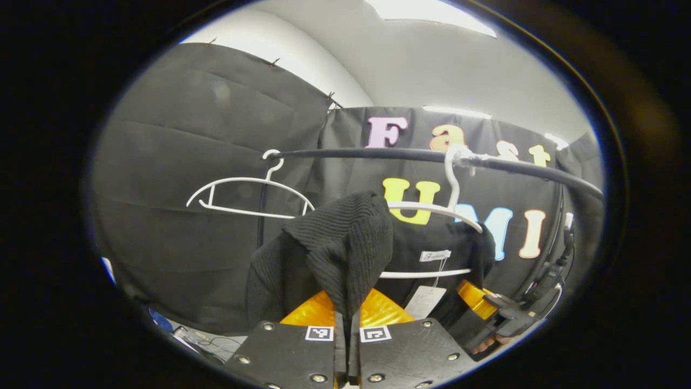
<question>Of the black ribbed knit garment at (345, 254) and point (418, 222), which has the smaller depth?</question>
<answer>the black ribbed knit garment at (345, 254)</answer>
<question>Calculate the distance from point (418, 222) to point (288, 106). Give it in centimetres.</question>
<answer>approximately 114.4 cm</answer>
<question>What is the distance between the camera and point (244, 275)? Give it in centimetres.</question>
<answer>approximately 81.0 cm</answer>
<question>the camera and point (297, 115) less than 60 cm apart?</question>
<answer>no</answer>
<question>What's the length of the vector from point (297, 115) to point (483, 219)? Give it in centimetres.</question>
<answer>approximately 135.7 cm</answer>
